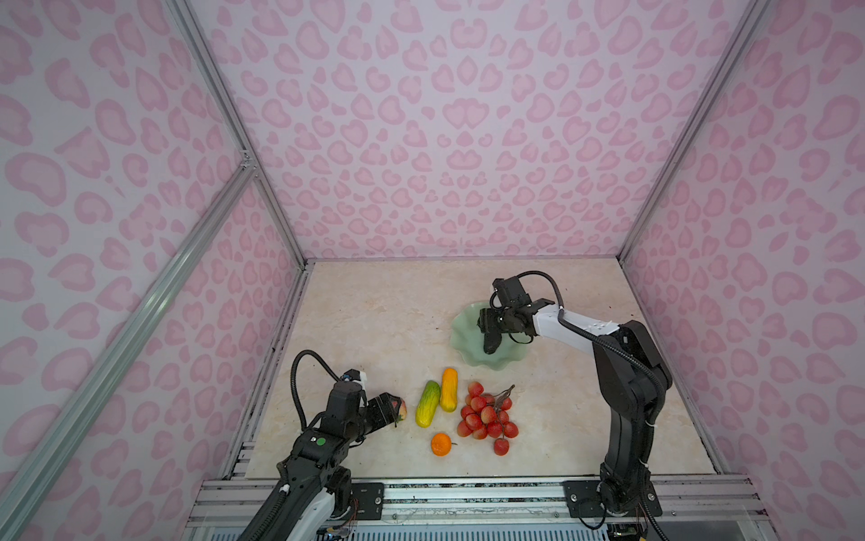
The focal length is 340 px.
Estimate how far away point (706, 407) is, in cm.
89.5
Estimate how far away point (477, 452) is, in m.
0.817
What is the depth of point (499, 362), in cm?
95.1
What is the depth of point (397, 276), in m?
1.202
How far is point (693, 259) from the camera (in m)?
0.952
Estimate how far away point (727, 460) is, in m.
0.834
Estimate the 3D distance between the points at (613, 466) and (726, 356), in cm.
45.5
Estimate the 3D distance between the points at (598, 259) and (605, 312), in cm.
25.0
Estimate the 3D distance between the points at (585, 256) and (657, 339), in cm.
37.2
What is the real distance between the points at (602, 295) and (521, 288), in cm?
47.6
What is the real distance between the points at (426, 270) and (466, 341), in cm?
32.5
